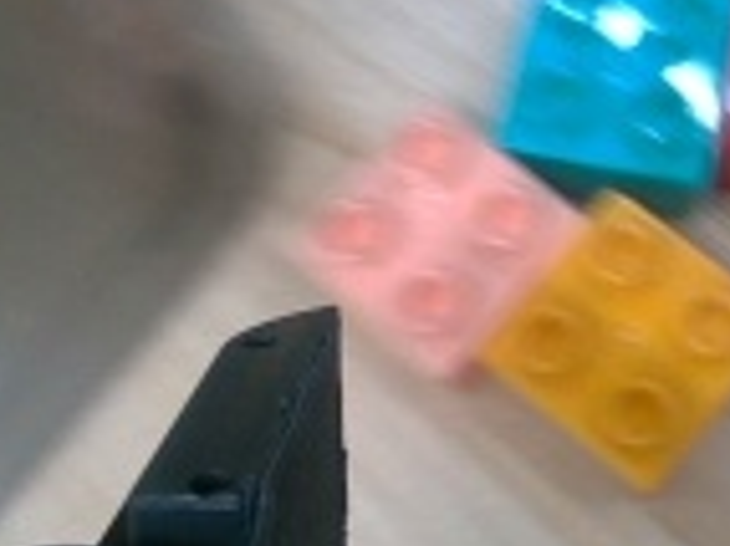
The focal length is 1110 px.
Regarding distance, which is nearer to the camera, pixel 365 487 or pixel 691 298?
pixel 691 298

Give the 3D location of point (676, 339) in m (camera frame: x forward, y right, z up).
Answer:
(0.152, 0.044, -0.009)

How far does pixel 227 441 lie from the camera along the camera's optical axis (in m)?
0.081

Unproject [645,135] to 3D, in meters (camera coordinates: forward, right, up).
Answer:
(0.160, 0.041, 0.020)

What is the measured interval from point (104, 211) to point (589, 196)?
84mm

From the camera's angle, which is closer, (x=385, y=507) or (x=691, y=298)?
(x=691, y=298)

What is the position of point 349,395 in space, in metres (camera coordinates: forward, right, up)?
(0.181, -0.002, -0.020)

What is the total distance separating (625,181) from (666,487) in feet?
0.155

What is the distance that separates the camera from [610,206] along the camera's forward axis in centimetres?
15.8

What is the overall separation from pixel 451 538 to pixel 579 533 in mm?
20

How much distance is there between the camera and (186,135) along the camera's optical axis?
7.83 inches

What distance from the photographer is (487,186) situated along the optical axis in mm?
162

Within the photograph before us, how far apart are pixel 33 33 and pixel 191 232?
50 mm

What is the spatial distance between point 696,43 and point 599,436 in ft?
0.196

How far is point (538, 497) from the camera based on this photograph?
0.170 metres

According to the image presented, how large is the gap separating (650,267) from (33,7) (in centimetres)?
12.5

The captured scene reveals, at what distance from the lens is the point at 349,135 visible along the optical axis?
0.192 metres

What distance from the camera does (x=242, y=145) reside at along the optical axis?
0.196m

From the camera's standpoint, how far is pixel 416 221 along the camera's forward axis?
0.165 meters

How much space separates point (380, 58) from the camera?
0.195 meters
